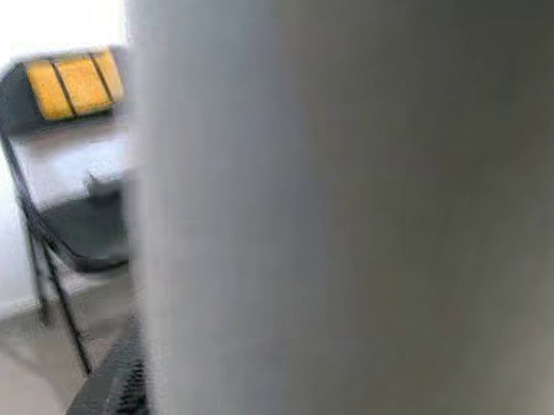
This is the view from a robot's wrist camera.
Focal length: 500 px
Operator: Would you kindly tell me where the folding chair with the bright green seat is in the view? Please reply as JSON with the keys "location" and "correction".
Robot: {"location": "left side of the view", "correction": "The chair's seat is dark, not bright green."}
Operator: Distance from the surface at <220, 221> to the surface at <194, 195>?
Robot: approx 0.004 meters
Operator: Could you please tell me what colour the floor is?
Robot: The floor is a greyish beige.
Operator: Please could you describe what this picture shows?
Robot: A large, blurry grey surface close to the camera fills most of the view, with a dark folding chair standing against a pale wall on the left.
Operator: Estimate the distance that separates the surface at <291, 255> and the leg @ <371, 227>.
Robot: Estimated: 0.008 meters.
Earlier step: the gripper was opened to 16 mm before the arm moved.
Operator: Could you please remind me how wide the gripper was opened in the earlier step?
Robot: It was 16 mm.
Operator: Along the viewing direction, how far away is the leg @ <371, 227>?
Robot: Depth: 0.048 meters.
